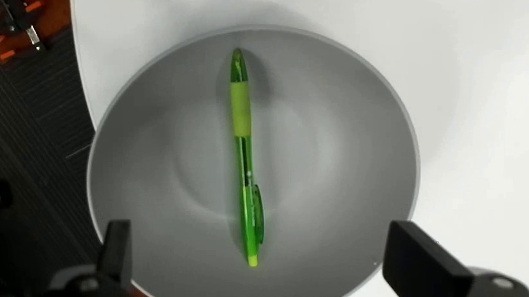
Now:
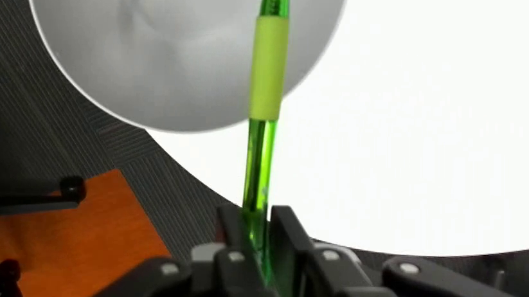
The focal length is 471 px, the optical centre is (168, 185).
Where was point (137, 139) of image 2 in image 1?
hidden
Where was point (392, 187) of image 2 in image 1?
out of view
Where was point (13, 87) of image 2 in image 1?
[36, 201]
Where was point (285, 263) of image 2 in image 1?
on the gripper
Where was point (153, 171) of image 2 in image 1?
hidden
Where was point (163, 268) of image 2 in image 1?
on the gripper
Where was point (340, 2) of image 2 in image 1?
[408, 195]
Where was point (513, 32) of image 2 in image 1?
out of view
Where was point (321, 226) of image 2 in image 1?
out of view
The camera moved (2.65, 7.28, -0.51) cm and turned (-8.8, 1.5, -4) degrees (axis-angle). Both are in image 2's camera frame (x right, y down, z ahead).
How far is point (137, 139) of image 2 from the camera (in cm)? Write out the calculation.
Same point in image 1: hidden, so can't triangulate
Estimated depth: about 115.3 cm
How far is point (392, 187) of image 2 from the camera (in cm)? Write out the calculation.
Same point in image 1: out of view, so can't triangulate
Estimated depth: about 37.6 cm
